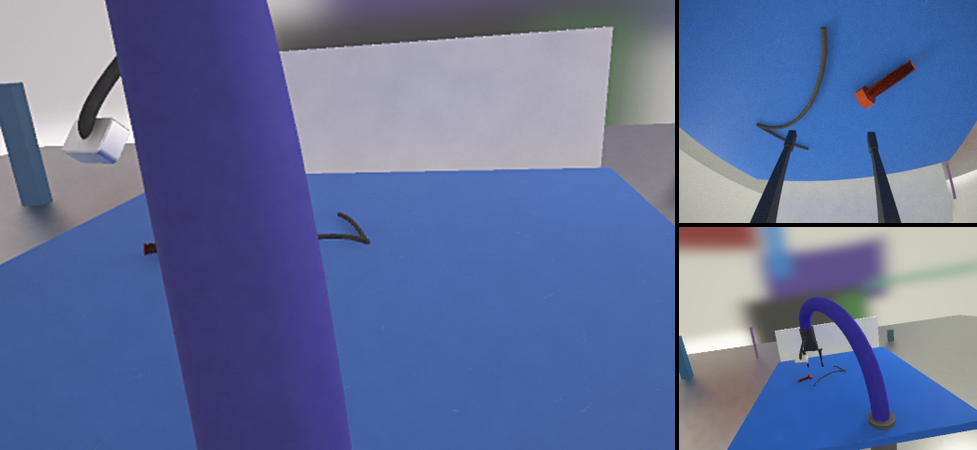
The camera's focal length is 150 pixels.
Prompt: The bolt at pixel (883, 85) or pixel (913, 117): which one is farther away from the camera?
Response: Pixel (913, 117)

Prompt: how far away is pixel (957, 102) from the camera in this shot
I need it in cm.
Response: Approximately 20.7 cm

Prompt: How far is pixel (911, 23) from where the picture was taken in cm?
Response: Approximately 12.8 cm

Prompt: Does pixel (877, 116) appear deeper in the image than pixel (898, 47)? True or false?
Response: True

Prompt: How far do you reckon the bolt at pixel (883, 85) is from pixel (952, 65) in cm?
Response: Approximately 11.2 cm

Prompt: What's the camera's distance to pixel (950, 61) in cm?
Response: Approximately 15.2 cm

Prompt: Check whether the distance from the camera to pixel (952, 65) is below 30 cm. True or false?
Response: True

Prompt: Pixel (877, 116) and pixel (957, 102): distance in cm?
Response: Approximately 15.7 cm

